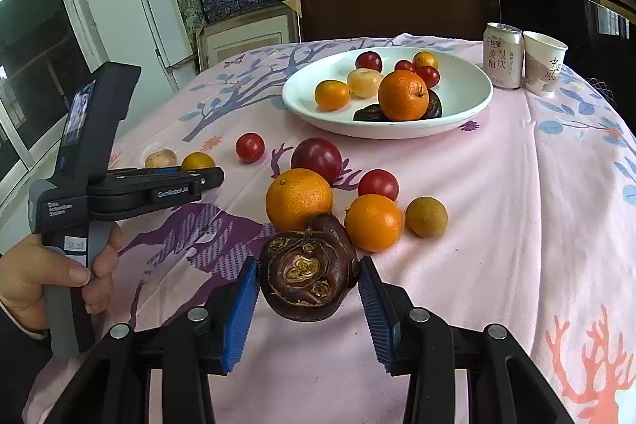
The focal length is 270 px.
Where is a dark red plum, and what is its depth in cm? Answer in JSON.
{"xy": [317, 159], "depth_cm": 20.5}
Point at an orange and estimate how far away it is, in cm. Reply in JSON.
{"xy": [403, 95], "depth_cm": 19.4}
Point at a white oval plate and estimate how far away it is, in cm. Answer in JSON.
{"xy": [463, 114], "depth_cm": 20.2}
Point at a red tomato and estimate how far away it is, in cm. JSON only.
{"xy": [378, 185], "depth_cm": 18.3}
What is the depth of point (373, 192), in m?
0.18
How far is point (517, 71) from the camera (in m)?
0.27
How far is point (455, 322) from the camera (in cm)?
12.5
